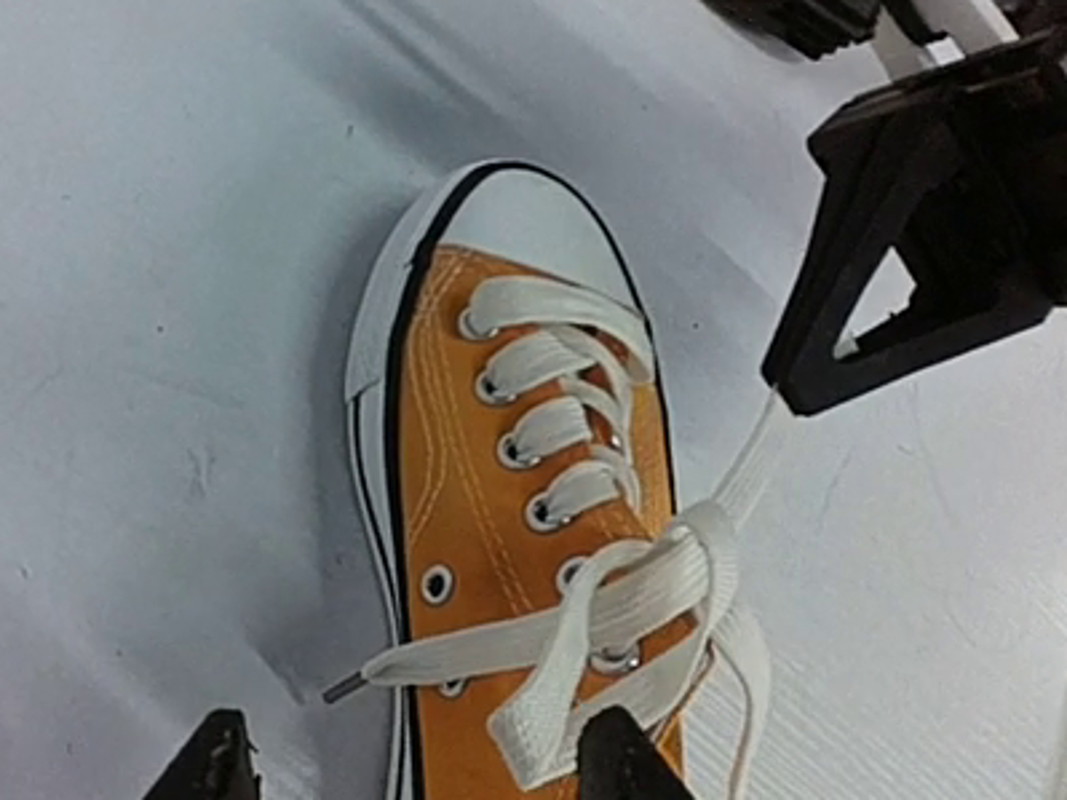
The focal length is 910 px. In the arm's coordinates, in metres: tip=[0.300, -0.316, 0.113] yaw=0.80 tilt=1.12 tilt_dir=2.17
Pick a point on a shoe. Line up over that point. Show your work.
Shoe: at (471, 464)
Where the gripper would land: (245, 797)
Error right in the image: about 0.038 m
Error up in the image: about 0.073 m
Image right, in the arm's axes = (cos(yaw), sin(yaw)) = (cos(0.80), sin(0.80)) = (0.697, 0.717)
Image up, in the arm's axes = (-sin(yaw), cos(yaw)) = (-0.717, 0.697)
Move = error right * image right + error up * image up = 0.038 * (0.697, 0.717) + 0.073 * (-0.717, 0.697) = (-0.026, 0.078) m
Goal = tip + move = (0.300, -0.316) + (-0.026, 0.078) = (0.274, -0.238) m
Length of the move = sqrt((-0.026)^2 + 0.078^2) = 0.082 m
Already lined up (within 0.02 m)? 0.082 >= 0.02, so no
